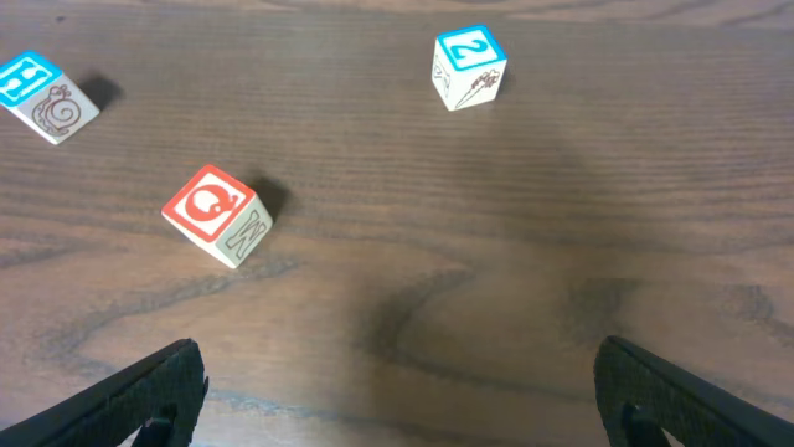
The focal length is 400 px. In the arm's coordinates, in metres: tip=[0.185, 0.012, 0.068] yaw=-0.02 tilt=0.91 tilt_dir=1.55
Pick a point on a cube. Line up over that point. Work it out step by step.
Cube: pixel (469, 60)
Going straight down, the gripper lands at: (394, 397)
Gap right in the image ≈ 0.039 m
Gap up in the image ≈ 0.158 m
Image right, in the arm's axes = (cos(yaw), sin(yaw)) = (cos(-0.02), sin(-0.02)) = (1.000, -0.020)
Image up, in the arm's axes = (-sin(yaw), cos(yaw)) = (0.020, 1.000)
Move = gap right * image right + gap up * image up = 0.039 * (1.000, -0.020) + 0.158 * (0.020, 1.000) = (0.042, 0.157) m
Goal = tip + move = (0.185, 0.012) + (0.042, 0.157) = (0.227, 0.169) m
Length of the move = sqrt(0.042^2 + 0.157^2) = 0.163 m
Lined up before moving (within 0.02 m)? 0.163 >= 0.02, so no
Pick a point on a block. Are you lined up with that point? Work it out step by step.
Block: pixel (216, 211)
Going straight down, the gripper lands at: (394, 397)
Gap right in the image ≈ -0.075 m
Gap up in the image ≈ 0.071 m
Image right, in the arm's axes = (cos(yaw), sin(yaw)) = (cos(-0.02), sin(-0.02)) = (1.000, -0.020)
Image up, in the arm's axes = (-sin(yaw), cos(yaw)) = (0.020, 1.000)
Move = gap right * image right + gap up * image up = -0.075 * (1.000, -0.020) + 0.071 * (0.020, 1.000) = (-0.074, 0.072) m
Goal = tip + move = (0.185, 0.012) + (-0.074, 0.072) = (0.111, 0.084) m
Length of the move = sqrt((-0.074)^2 + 0.072^2) = 0.103 m
Lined up (within 0.02 m)? 0.103 >= 0.02, so no
